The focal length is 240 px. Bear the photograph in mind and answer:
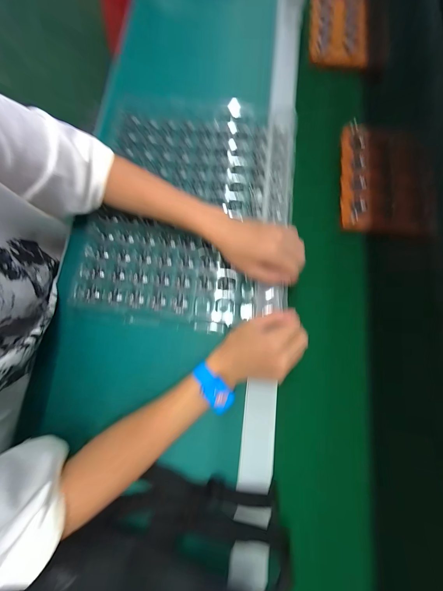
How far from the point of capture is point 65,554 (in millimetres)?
249

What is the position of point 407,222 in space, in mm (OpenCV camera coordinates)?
(298, -116, 391)

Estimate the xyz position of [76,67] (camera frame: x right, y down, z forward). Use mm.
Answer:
(-657, -1032, 1107)

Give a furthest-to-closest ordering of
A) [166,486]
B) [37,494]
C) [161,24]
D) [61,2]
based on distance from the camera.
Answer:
1. [61,2]
2. [161,24]
3. [166,486]
4. [37,494]

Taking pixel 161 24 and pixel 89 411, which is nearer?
pixel 89 411

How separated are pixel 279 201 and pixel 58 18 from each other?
4.414ft

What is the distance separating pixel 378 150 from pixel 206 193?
302 mm

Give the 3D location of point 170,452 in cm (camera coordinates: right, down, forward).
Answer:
(-6.6, 20.3, 31.6)

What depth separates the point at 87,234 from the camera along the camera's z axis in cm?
36.5

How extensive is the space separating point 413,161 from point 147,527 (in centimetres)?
63.0

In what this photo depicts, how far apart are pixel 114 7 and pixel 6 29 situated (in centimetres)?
73.5

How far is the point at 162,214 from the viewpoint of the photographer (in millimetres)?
319

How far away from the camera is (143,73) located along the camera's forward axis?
0.939 metres

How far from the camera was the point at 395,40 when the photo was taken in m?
0.769

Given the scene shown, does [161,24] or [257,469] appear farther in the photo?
[161,24]

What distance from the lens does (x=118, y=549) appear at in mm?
261

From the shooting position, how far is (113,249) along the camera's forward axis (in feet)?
1.207

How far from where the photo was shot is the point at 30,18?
3.424 feet

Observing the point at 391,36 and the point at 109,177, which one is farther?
the point at 391,36

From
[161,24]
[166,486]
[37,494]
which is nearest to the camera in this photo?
[37,494]

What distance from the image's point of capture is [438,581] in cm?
45.0

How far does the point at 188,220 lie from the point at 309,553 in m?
0.704

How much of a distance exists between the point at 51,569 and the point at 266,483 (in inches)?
9.21
